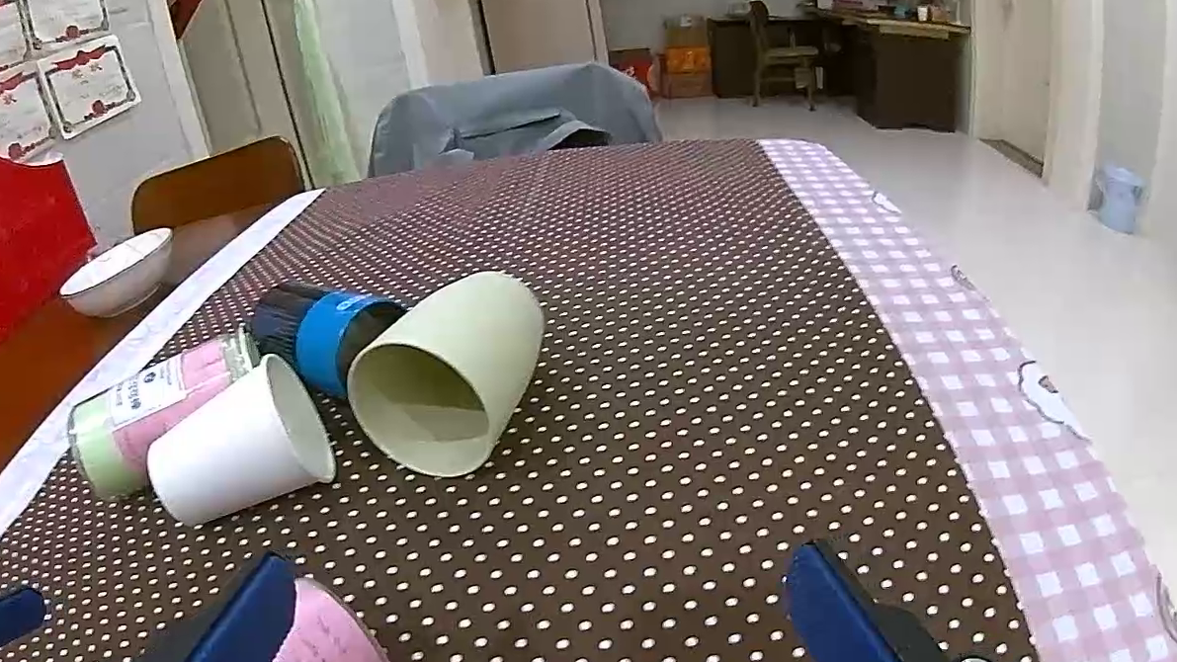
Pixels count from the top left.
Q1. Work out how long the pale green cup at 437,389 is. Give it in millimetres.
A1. 113 millimetres

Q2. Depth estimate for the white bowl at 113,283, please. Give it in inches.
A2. 22.4 inches

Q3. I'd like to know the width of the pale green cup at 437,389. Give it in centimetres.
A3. 6.9 centimetres

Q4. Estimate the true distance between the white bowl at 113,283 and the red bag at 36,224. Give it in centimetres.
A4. 41.1 centimetres

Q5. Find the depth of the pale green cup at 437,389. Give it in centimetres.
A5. 33.5 centimetres

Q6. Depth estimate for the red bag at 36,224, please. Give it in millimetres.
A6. 731 millimetres

